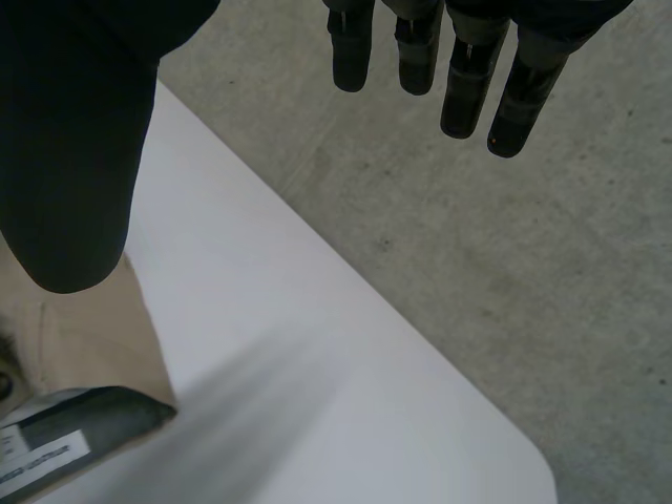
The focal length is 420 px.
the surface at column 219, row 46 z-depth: 78 centimetres
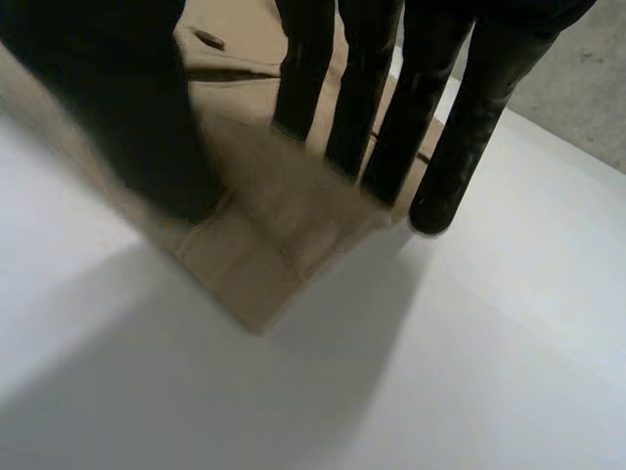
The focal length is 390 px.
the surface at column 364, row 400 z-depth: 12 centimetres
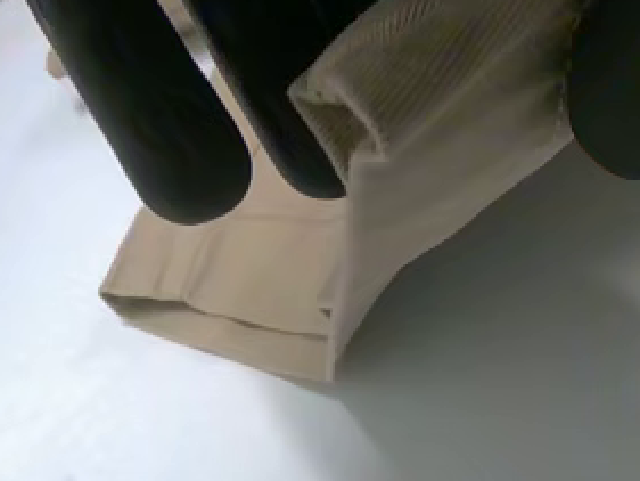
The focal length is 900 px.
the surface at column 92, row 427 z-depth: 29 centimetres
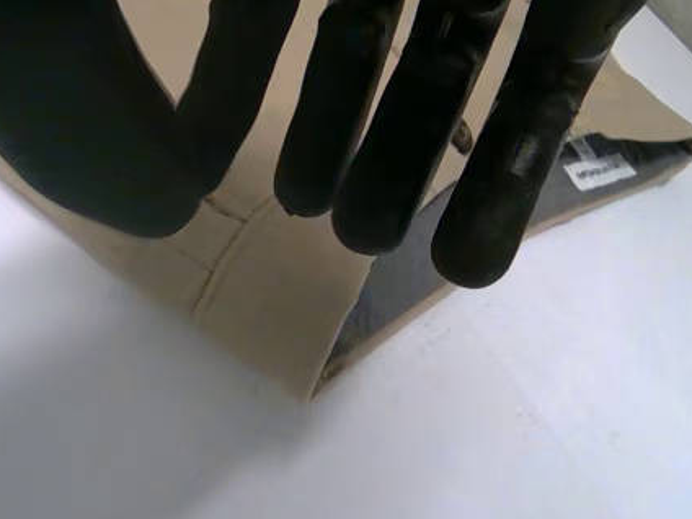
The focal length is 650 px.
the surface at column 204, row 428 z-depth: 17 centimetres
